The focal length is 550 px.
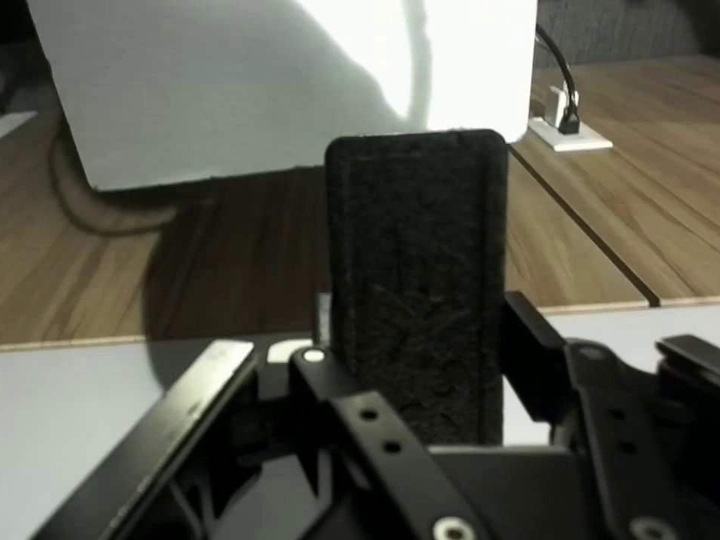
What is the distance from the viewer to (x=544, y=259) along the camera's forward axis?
56.3 centimetres

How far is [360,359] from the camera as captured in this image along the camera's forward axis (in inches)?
6.34

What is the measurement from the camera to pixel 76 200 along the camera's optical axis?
740mm

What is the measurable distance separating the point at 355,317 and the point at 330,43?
23.1 centimetres

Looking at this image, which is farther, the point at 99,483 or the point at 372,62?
the point at 372,62

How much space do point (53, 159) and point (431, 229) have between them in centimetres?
93.4

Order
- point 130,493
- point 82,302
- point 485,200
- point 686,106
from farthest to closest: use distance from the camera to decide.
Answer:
point 686,106, point 82,302, point 485,200, point 130,493

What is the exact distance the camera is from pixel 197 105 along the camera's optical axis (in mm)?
343

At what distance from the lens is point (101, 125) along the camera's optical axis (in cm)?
34.5

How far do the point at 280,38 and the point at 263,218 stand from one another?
14.13 inches

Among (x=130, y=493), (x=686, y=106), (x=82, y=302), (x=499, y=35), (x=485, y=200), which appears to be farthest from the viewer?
(x=686, y=106)

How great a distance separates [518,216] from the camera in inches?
25.56

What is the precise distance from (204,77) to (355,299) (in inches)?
9.39

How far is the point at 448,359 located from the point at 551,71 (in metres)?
1.247

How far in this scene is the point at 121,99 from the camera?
33.9 cm

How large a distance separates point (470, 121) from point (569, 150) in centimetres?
54.7

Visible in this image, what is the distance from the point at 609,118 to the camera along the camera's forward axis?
964 mm

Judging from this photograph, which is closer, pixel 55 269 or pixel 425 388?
pixel 425 388

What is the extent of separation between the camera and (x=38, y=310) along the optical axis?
510mm

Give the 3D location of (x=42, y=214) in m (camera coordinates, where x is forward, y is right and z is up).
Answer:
(0.704, -0.420, 0.073)

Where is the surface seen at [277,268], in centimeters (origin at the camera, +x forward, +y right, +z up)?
(56.7, -8.6, 0.2)

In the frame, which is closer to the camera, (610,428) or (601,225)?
(610,428)

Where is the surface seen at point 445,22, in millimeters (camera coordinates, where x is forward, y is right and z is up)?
(333, 51, 148)
